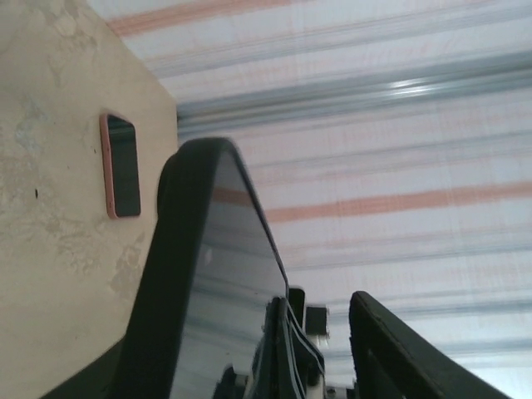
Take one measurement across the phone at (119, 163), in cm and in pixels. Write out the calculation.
Physical size: about 14.6 cm
Edge pixels: (116, 115), (124, 216)
Size in the image = sqrt((124 - 116)^2 + (216 - 115)^2) = 101 px
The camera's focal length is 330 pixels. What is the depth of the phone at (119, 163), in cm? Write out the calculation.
Distance = focal length * physical size / size in the image = 330 * 14.6 / 101 = 47.7 cm
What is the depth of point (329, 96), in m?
0.728
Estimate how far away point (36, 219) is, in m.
0.321
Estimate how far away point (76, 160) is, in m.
0.387
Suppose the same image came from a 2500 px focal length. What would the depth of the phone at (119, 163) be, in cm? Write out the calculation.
Distance = focal length * physical size / size in the image = 2500 * 14.6 / 101 = 361.4 cm
